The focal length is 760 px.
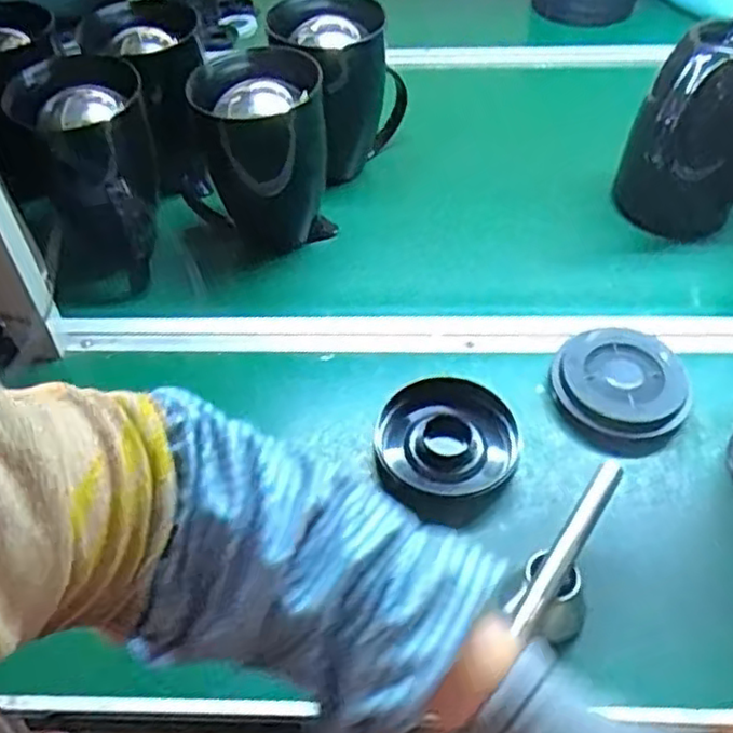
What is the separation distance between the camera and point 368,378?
0.720 m

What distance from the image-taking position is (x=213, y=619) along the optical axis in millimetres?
345

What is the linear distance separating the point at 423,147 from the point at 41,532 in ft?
2.463

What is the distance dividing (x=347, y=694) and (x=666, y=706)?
312 mm

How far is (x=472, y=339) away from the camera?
2.463 ft

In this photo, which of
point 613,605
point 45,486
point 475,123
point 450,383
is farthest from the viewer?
point 475,123

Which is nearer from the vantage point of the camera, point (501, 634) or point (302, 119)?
point (501, 634)

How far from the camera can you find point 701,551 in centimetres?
62.6

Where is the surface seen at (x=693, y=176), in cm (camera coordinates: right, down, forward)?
(35.3, -20.5, 82.3)

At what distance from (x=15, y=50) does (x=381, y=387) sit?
1.671 ft

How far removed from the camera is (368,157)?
928 mm

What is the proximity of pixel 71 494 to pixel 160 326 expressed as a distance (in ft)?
1.548

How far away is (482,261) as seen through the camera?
0.832 m

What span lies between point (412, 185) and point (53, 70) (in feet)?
1.327

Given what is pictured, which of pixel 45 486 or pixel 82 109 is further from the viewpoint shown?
pixel 82 109

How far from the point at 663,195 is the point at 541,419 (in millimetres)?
328

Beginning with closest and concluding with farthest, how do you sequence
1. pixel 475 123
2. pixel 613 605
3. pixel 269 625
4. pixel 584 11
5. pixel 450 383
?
pixel 269 625, pixel 613 605, pixel 450 383, pixel 475 123, pixel 584 11

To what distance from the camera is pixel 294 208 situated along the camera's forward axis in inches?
33.46

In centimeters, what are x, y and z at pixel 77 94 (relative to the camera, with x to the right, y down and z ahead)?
(-27.9, -26.3, 72.0)

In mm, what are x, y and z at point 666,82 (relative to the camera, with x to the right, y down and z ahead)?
(303, -287, 767)

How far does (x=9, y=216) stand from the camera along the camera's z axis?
0.628 metres

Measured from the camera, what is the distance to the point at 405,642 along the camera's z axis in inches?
13.01
